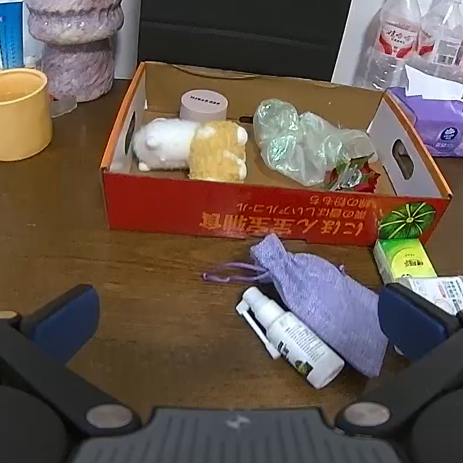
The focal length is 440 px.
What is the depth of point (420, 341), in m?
0.105
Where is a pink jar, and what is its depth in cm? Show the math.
Position in the image: (203, 103)
Edge pixels: (180, 105), (227, 105)
Apparent size = 227 - 180 = 47 px
Physical size ~ 5.5 cm
Distance from the camera = focal length * physical size / apparent size = 440 * 5.5 / 47 = 51.5 cm
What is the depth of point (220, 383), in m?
0.290
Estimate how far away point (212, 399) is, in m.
0.279
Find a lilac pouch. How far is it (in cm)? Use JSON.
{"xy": [319, 303], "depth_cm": 31.2}
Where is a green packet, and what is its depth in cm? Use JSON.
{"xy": [402, 257], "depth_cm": 39.0}
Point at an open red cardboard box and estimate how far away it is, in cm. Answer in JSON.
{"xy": [243, 217], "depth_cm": 38.8}
